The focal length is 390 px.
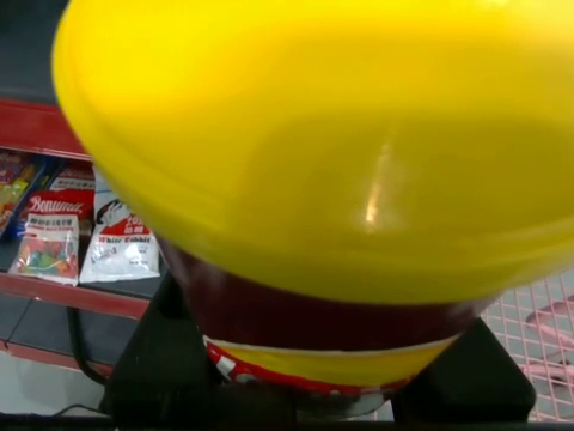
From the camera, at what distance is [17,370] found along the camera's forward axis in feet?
3.214

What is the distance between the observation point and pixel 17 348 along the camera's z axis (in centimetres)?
96.8

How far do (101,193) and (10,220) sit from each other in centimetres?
17.2

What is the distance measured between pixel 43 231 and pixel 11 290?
0.406 ft

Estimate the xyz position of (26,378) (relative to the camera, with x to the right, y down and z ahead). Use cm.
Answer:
(-67.4, 42.3, 97.1)

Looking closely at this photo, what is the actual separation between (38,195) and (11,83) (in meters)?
0.469

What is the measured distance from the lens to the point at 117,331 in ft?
3.223

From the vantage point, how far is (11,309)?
3.290 feet

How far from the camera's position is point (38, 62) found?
1.002ft

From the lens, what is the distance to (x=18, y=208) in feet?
2.259

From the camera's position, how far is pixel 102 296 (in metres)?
0.637

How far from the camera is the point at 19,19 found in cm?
34.4

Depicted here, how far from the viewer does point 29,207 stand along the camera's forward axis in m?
0.675

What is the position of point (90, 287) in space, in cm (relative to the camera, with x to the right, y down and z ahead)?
(-33.1, 12.2, 63.8)

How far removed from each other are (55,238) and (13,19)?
0.406m

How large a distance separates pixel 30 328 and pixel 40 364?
3.86 inches

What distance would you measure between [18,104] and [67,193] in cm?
45.2

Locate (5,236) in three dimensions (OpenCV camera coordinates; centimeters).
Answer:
(-50.7, 3.8, 67.2)
